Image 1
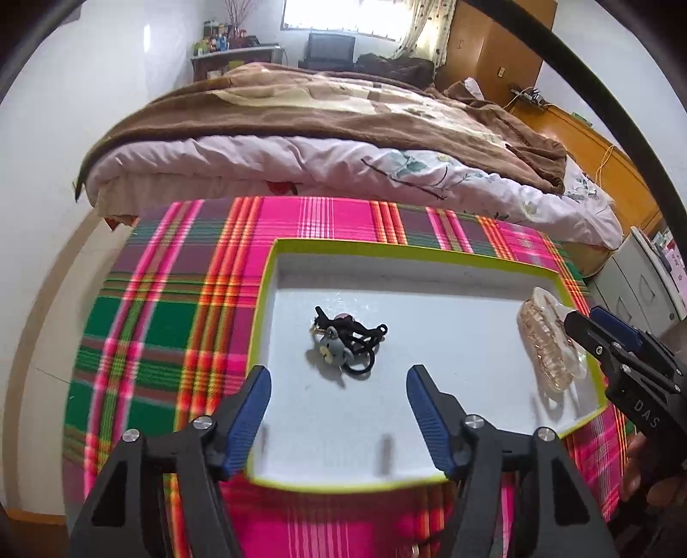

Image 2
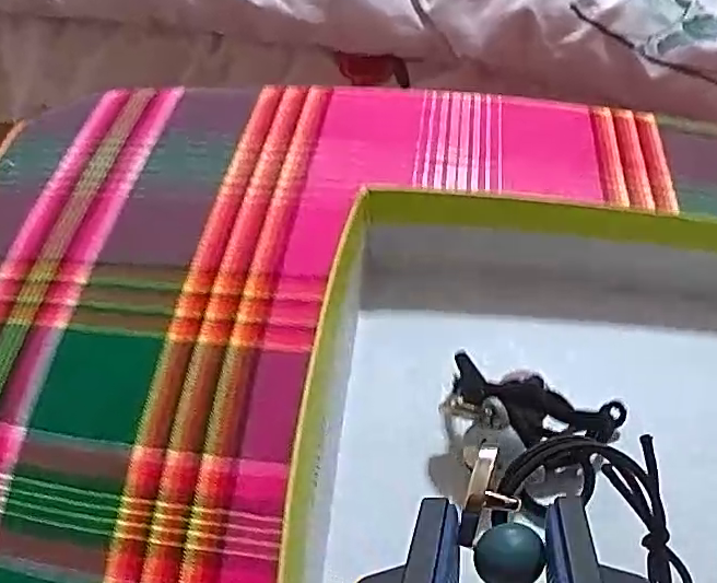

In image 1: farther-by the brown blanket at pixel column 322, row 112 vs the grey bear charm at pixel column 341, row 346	456 mm
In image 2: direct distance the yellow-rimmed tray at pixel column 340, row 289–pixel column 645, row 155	157 mm
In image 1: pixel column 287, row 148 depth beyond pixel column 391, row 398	305 mm
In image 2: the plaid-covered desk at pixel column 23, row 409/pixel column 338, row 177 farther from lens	pixel column 338, row 177
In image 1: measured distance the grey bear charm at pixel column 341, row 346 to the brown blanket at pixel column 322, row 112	720 mm
